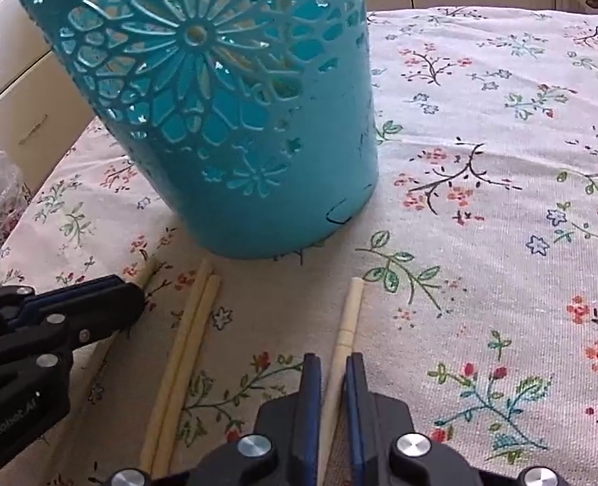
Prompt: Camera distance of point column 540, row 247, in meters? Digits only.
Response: 0.135

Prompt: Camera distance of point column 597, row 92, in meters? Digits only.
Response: 0.186

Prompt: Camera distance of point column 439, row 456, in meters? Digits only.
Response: 0.070

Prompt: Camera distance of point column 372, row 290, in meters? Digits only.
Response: 0.145

